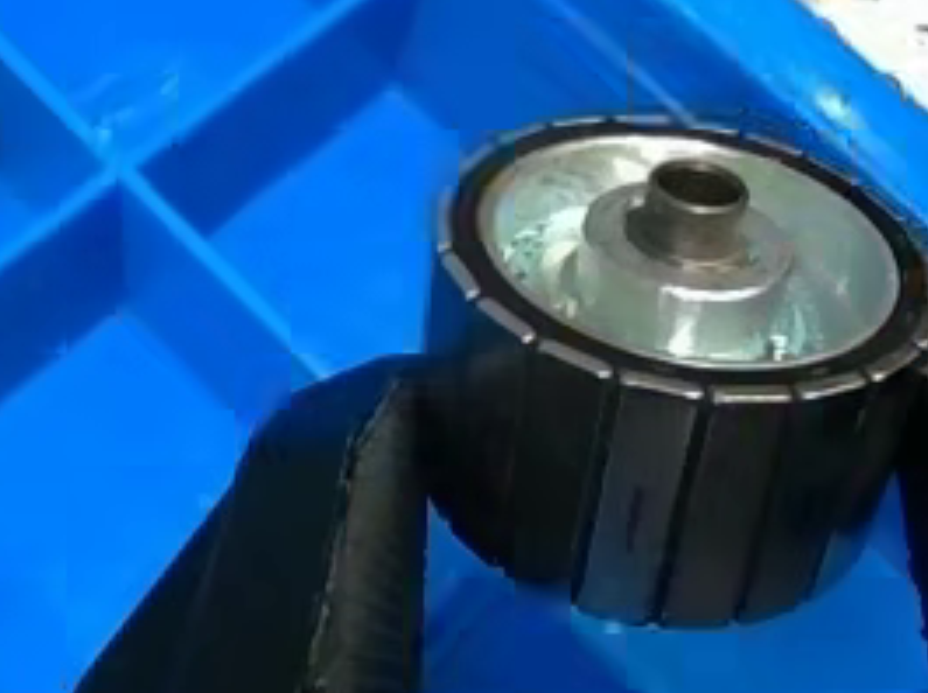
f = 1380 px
> What's the distance from my viewpoint to the metal roller at (681, 316)? Give it in centimetres.
9 cm
> Ignore everything else; how wide is the metal roller at (681, 316)? Give it in centimetres.
3 cm
